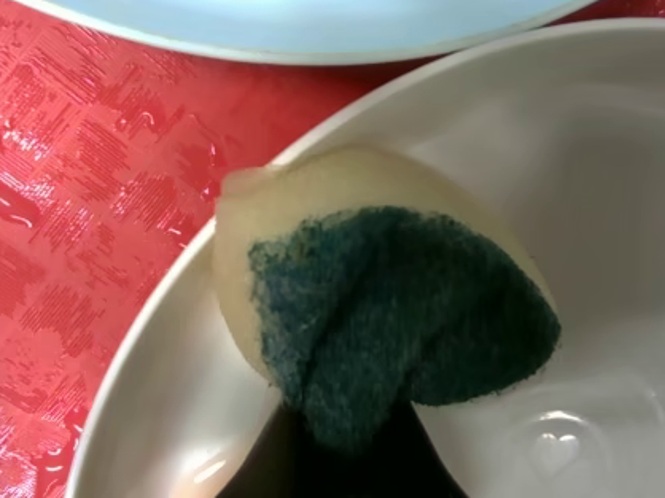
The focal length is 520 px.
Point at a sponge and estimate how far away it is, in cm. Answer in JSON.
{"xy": [384, 296], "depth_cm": 7.1}
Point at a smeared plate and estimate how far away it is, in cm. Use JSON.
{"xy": [649, 137], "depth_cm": 9.7}
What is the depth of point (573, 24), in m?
0.085
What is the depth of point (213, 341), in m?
0.092
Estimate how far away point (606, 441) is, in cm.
11.3
